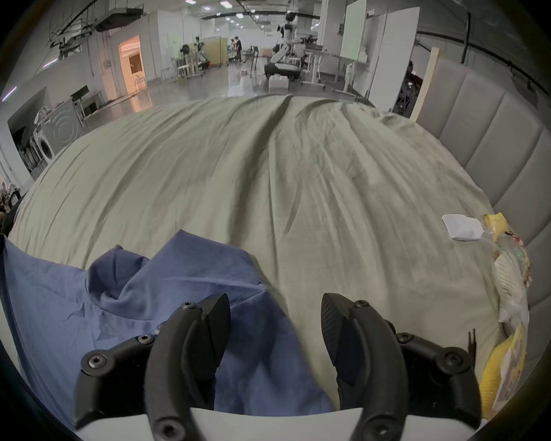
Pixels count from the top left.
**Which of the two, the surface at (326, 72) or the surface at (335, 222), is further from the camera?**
The surface at (326, 72).

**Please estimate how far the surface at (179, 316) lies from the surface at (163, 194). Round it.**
17 cm.

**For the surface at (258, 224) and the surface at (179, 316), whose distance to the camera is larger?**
The surface at (258, 224).

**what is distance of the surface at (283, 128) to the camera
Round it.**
31 cm.

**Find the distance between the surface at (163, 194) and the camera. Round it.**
20 cm.

